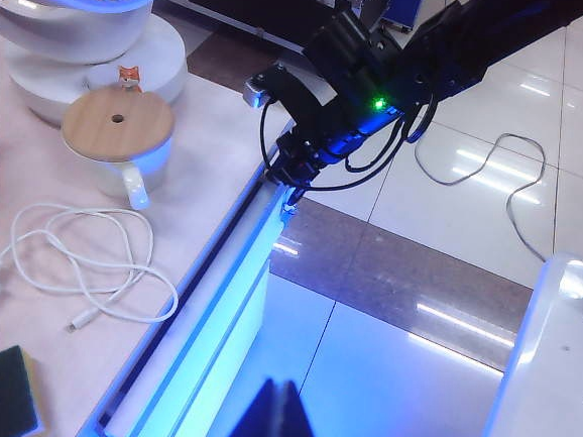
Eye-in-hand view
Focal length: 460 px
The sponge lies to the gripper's left.
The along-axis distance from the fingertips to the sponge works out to 0.148 meters.
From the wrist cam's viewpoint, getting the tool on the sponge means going down.
